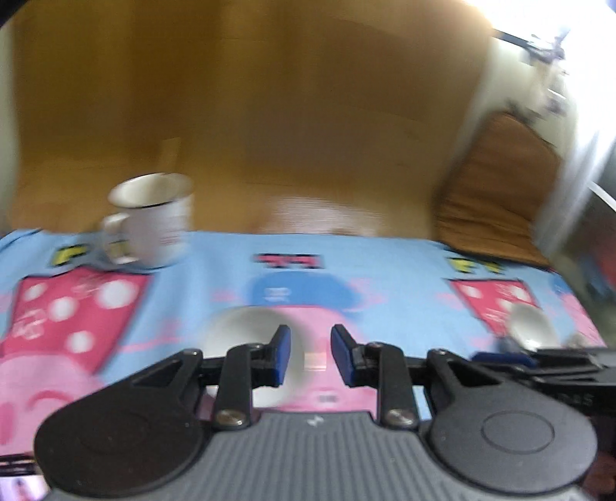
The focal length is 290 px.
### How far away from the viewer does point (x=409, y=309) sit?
Roughly 0.340 metres.

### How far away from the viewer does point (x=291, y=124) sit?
Roughly 0.365 metres.

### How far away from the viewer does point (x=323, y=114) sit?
Roughly 0.365 metres.

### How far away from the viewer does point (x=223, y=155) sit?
Roughly 0.372 metres.

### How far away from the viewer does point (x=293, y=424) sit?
Roughly 0.055 metres.

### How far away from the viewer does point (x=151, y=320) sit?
Roughly 0.247 metres.

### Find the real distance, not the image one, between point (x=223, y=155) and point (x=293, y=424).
Roughly 0.390 metres.

